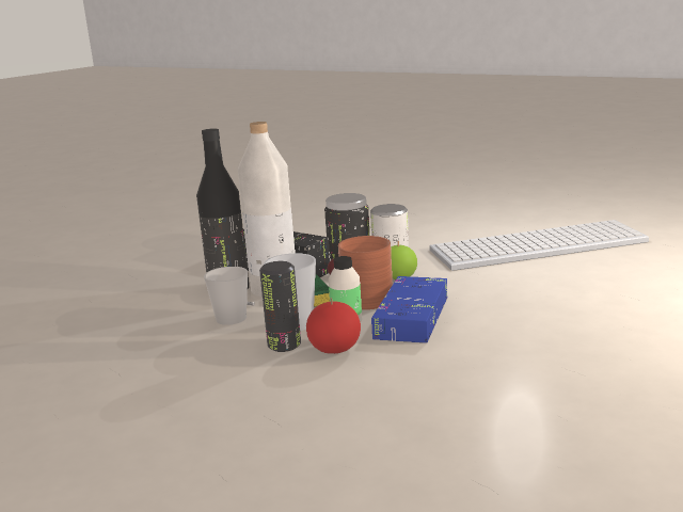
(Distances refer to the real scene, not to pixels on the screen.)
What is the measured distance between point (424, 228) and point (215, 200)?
1.824 feet

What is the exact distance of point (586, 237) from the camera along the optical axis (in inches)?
62.87

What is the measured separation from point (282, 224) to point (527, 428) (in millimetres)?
616

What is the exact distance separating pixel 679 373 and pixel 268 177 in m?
0.733

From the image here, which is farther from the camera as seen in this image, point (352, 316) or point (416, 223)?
point (416, 223)

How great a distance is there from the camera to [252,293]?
146.6 cm

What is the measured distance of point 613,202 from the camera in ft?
6.184

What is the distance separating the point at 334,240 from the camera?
1549 millimetres

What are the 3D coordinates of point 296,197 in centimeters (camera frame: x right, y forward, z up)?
(-12.1, 210.4, 15.5)

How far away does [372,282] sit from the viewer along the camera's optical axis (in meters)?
1.344

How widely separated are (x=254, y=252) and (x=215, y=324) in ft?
0.520

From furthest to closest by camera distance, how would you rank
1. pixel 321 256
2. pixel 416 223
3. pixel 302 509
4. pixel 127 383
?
1. pixel 416 223
2. pixel 321 256
3. pixel 127 383
4. pixel 302 509

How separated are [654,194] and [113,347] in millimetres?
1348

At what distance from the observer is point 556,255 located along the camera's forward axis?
5.095 ft

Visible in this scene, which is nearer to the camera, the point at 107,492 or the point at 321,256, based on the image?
the point at 107,492

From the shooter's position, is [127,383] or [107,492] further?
[127,383]

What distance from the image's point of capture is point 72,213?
2086 mm

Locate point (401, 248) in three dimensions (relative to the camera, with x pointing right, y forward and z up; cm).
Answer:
(11.3, 146.4, 1.5)

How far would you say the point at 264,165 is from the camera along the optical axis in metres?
1.370

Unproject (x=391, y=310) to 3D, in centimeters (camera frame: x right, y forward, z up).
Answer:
(7.9, 125.2, -8.8)

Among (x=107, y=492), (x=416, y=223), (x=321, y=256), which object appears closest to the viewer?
(x=107, y=492)

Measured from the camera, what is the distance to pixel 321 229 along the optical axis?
1817 millimetres

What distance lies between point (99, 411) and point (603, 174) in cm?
155.5
